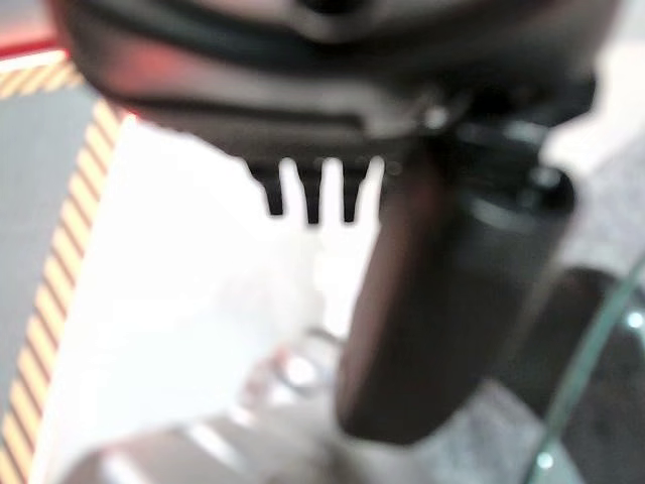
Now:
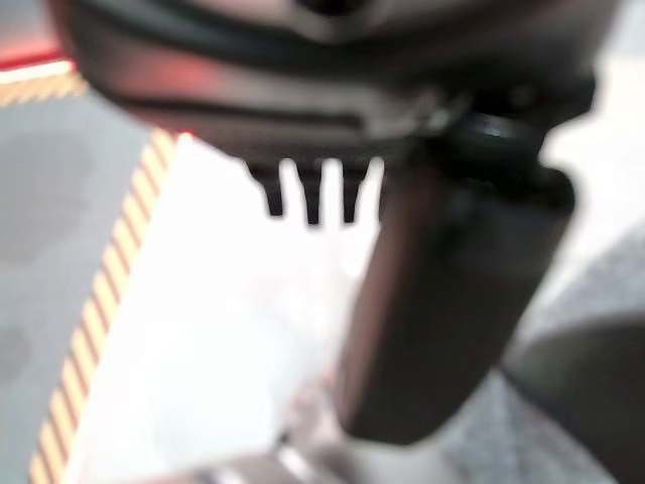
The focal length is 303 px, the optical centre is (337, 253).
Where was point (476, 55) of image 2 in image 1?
on the gripper
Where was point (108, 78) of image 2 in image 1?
on the gripper
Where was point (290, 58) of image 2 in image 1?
on the gripper
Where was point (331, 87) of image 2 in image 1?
on the gripper
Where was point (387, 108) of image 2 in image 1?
on the gripper
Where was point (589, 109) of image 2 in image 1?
on the gripper
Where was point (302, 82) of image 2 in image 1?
on the gripper
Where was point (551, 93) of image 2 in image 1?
on the gripper
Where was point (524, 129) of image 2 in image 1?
on the gripper
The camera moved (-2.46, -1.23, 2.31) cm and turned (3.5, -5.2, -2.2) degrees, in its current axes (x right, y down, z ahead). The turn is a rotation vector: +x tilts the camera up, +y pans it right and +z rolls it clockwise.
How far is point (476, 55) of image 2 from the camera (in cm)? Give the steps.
Same point in image 1: it moves with the camera, so can't triangulate
Depth ≈ 3.9 cm
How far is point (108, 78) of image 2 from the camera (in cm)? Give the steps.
Same point in image 1: it moves with the camera, so can't triangulate
Depth ≈ 4.6 cm
